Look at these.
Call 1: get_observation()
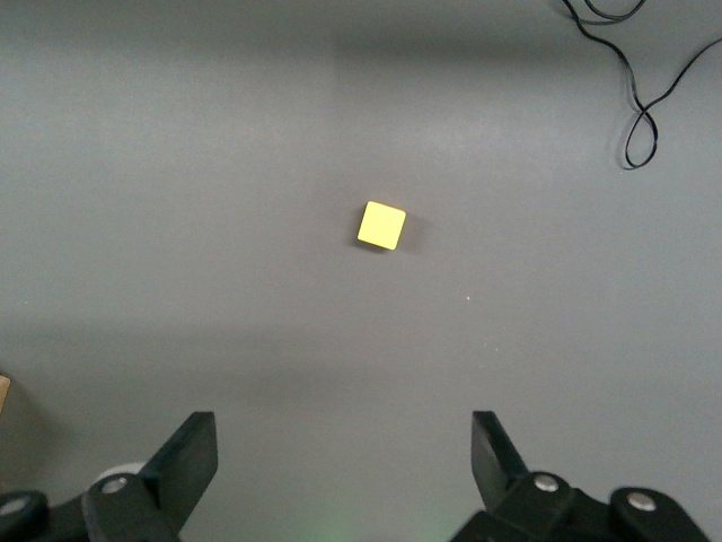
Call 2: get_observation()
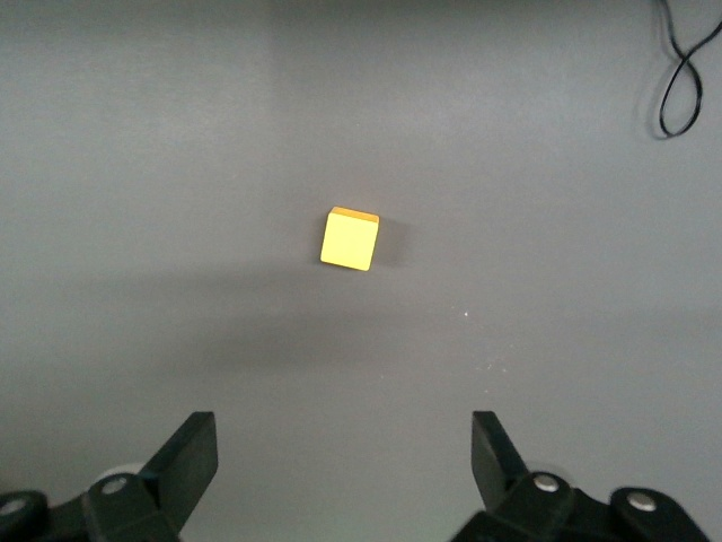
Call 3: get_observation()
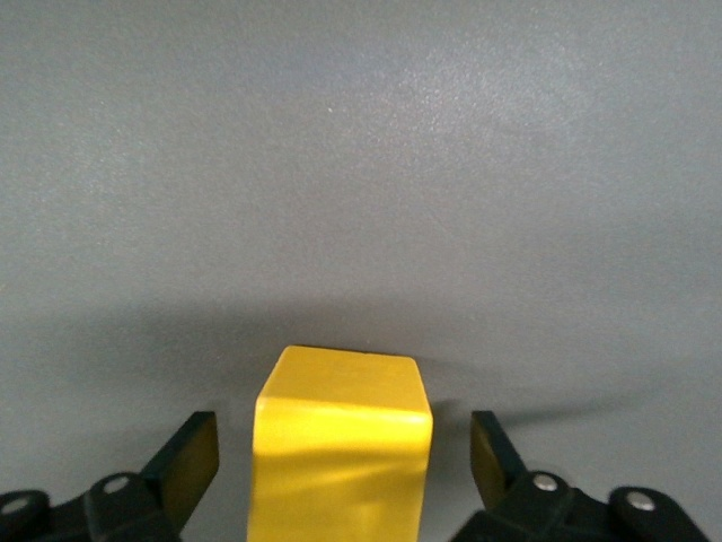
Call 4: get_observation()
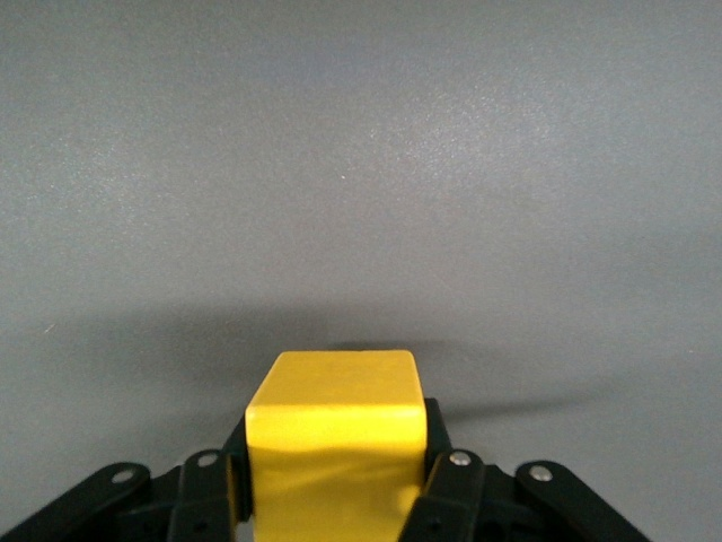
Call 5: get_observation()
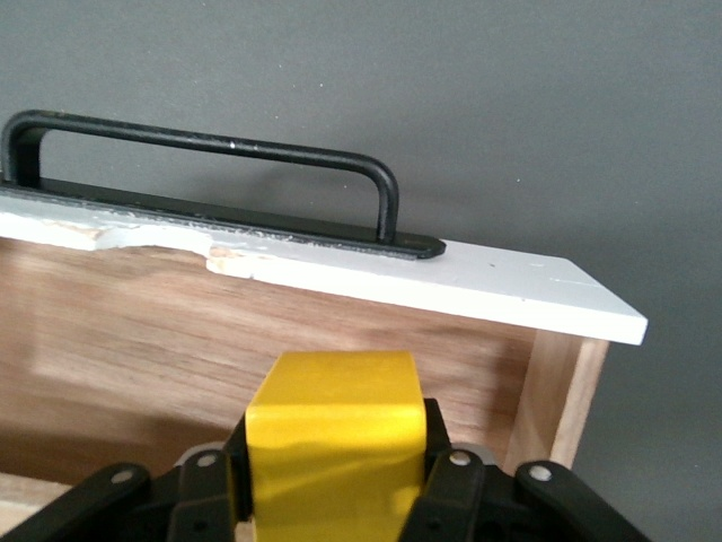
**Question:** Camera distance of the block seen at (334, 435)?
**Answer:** 11.8 cm.

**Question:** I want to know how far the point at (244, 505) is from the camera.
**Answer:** 12.6 cm.

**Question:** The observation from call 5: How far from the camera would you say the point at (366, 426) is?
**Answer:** 11.8 cm.

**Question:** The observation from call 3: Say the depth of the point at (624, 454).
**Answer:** 17.5 cm.

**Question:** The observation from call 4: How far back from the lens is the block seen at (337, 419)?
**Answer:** 11.8 cm.

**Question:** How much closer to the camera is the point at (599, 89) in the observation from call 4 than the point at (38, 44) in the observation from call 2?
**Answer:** 26.5 cm.

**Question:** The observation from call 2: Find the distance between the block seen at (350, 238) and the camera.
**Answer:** 43.2 cm.

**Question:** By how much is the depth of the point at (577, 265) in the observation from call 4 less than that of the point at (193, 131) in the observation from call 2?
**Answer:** 27.4 cm.

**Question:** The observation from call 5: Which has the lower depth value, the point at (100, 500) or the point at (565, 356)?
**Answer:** The point at (100, 500).

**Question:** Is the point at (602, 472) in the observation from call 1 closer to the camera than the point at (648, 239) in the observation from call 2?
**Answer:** No.

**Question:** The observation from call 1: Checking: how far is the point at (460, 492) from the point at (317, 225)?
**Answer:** 46.0 cm.

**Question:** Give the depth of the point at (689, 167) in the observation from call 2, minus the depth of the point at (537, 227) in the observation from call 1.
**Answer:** -14.2 cm.

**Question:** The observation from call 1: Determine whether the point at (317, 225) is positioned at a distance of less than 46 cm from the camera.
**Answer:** No.

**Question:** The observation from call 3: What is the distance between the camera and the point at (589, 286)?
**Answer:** 16.5 cm.

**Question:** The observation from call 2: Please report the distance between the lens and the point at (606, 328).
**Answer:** 50.1 cm.

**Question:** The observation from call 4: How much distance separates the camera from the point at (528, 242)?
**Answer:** 18.2 cm.

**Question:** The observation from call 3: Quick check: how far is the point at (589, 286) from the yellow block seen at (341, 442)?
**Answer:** 11.1 cm.

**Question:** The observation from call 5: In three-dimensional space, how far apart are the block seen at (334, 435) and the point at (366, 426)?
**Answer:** 0.9 cm.

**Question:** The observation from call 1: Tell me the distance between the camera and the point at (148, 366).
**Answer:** 65.3 cm.

